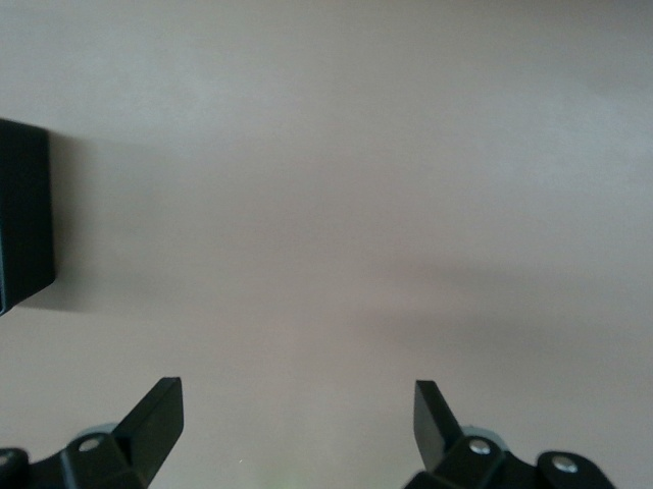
<question>What's the camera depth reading for the box @ (23, 213) (centimetres)? No need to be exact.</question>
<answer>About 48 cm</answer>
<question>Compute the depth of the point at (83, 191) in camera coordinates. I need it in centimetres. No need to be exact.</question>
<answer>About 54 cm</answer>
<question>Tell me the distance from the camera to the point at (479, 329). I need it in centimetres. No need to be exact.</question>
<answer>About 58 cm</answer>
<question>Range to the point at (569, 355) (centimetres)? No need to be exact.</question>
<answer>About 59 cm</answer>
<question>How much distance lies between the box @ (23, 213) and the point at (59, 256), point to point (centimetres)? No need to be exact.</question>
<answer>About 9 cm</answer>
<question>Check whether the distance from the camera to the point at (59, 256) is below 73 cm. (yes/no)</question>
<answer>Yes</answer>
<question>Could you estimate how far the point at (47, 440) is from the camera (centimetres)? No need to be exact.</question>
<answer>About 62 cm</answer>
<question>How far into the scene is the point at (306, 232), counting from the camera (centimetres)? No need to be exact.</question>
<answer>About 55 cm</answer>
